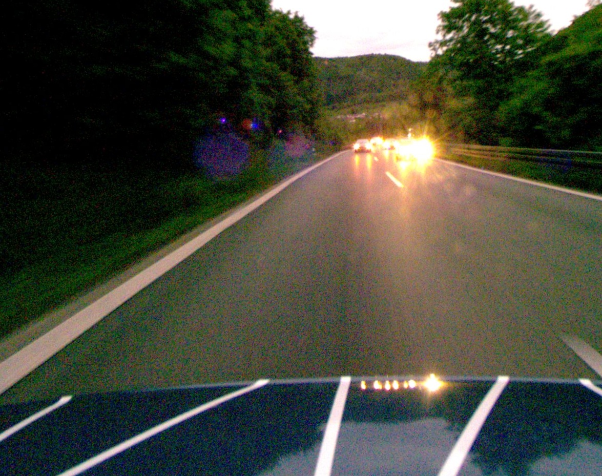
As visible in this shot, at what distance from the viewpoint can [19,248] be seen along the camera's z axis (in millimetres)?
7395

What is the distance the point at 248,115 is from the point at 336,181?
2322 cm

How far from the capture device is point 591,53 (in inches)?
779

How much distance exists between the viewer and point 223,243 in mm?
8060

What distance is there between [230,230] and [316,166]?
19.5 meters

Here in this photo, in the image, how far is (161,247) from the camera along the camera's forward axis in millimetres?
7802

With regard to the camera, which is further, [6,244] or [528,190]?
[528,190]

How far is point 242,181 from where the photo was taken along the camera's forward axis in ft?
61.5

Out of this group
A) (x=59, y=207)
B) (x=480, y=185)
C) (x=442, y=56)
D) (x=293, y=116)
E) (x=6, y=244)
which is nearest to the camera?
(x=6, y=244)

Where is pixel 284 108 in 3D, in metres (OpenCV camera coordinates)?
(-1.75, -13.77, 48.96)

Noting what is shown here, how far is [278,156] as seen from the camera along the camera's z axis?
33.0m

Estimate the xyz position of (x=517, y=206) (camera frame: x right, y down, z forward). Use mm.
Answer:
(4952, -659, 10315)

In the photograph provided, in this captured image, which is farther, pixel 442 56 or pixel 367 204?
pixel 442 56

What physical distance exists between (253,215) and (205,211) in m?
1.59

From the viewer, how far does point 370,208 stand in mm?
11159

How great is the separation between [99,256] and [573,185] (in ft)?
39.2

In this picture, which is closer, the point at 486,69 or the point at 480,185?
the point at 480,185

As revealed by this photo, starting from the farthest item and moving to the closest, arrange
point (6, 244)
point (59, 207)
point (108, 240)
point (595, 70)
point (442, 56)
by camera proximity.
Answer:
point (442, 56)
point (595, 70)
point (59, 207)
point (108, 240)
point (6, 244)

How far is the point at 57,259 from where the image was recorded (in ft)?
21.7

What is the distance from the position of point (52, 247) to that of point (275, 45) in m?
51.5

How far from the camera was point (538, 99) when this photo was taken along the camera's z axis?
2617cm

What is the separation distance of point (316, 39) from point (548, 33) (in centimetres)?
3596

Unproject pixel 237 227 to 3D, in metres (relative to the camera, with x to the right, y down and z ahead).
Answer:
(-1.21, -0.22, 9.43)
